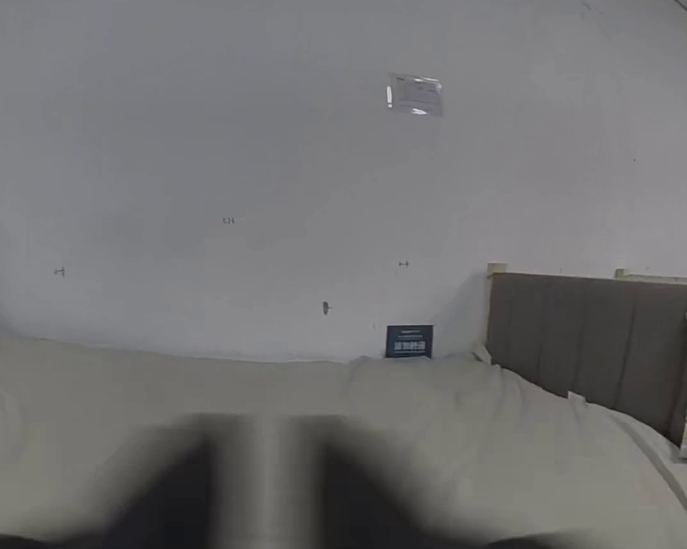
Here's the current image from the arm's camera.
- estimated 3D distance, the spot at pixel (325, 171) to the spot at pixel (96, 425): 1.03 metres
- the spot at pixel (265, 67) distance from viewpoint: 1.18 metres
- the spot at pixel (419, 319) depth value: 1.31 metres
